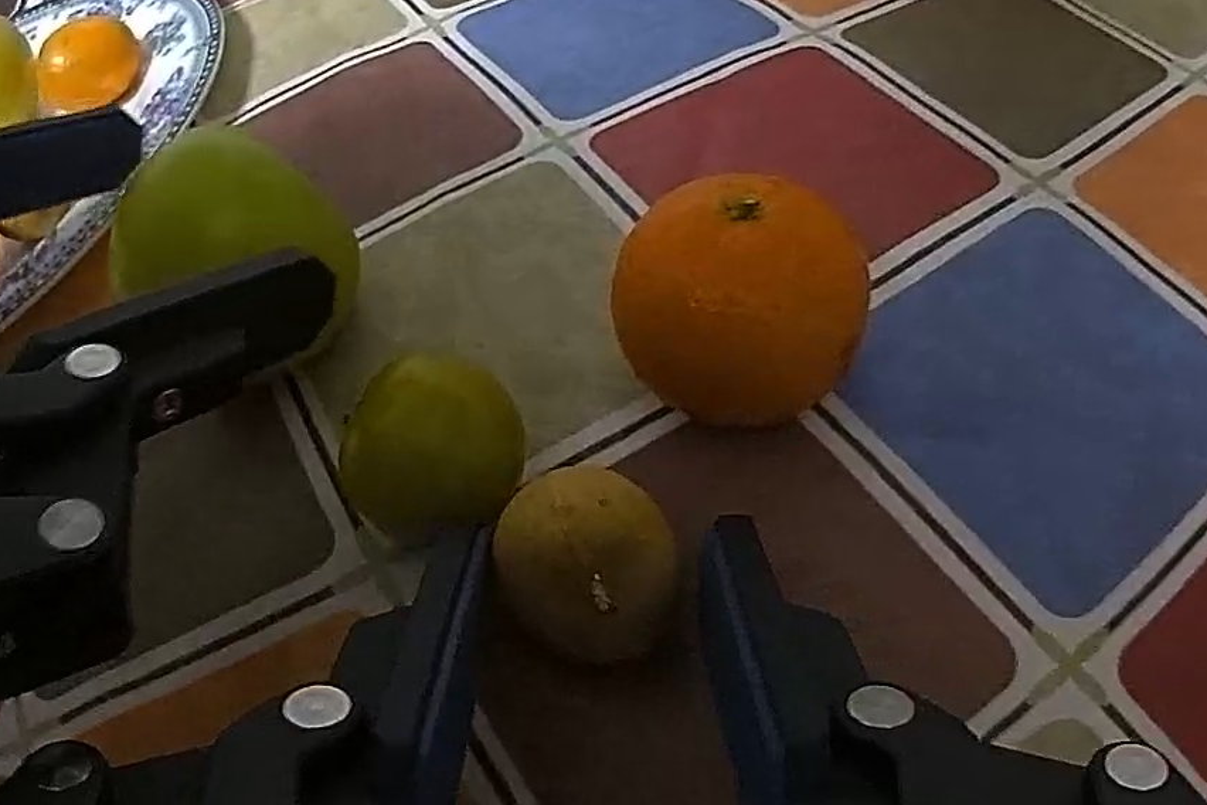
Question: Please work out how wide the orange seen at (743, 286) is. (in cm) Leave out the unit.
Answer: 4.1

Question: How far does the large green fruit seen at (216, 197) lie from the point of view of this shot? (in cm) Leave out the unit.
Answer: 14.0

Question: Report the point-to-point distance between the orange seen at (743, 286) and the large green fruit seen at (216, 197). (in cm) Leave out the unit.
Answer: 9.0

